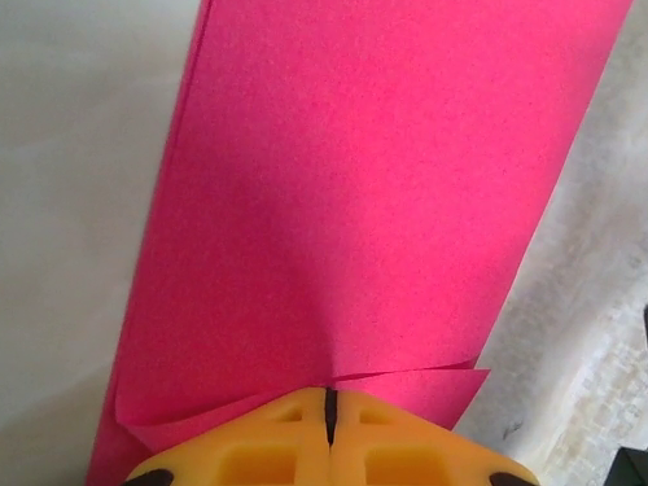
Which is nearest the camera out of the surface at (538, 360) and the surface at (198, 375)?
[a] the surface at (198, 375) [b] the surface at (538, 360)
[a]
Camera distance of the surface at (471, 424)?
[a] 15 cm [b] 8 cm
[a]
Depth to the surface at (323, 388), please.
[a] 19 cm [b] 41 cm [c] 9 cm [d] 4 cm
[c]
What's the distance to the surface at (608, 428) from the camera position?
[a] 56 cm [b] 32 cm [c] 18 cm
[b]
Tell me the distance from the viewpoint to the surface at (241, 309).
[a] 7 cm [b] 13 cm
[a]
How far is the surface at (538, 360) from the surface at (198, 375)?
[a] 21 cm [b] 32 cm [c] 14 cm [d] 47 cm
[c]
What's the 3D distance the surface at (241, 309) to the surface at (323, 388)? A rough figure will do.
3 cm
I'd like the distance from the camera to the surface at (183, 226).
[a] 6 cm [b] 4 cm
[a]
